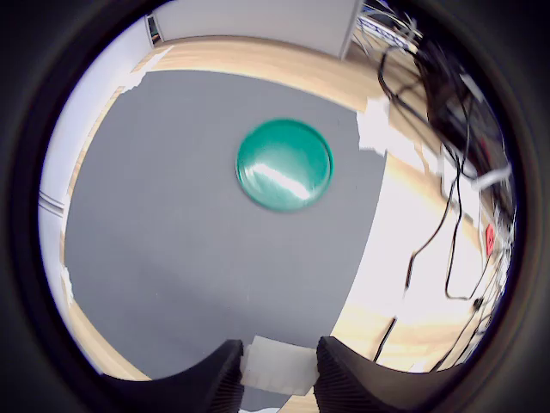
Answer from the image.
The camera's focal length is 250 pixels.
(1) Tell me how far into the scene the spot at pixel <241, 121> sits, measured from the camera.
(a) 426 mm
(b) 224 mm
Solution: (b)
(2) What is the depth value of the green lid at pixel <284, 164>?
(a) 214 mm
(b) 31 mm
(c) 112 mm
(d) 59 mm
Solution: (a)
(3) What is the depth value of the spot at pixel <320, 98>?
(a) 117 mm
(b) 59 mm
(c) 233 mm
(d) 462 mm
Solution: (c)
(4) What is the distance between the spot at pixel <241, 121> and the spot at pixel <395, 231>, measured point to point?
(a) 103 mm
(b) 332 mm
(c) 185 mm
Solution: (c)
